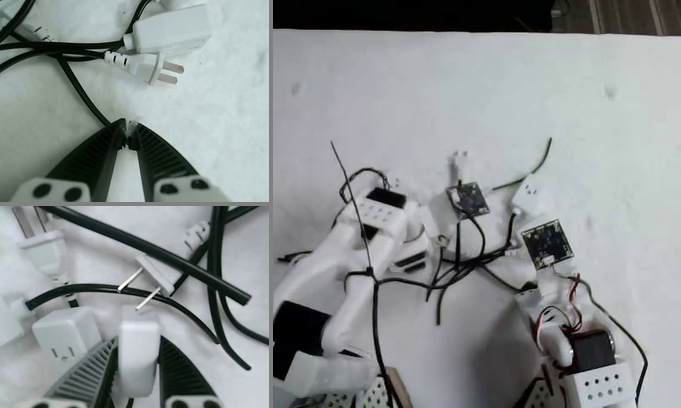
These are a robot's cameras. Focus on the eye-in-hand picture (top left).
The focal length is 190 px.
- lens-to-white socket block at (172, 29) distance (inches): 5.0
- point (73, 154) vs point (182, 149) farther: point (182, 149)
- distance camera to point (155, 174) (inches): 3.4
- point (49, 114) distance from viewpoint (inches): 5.3
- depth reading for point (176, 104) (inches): 5.6
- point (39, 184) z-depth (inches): 2.9
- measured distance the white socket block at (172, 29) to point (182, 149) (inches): 3.4
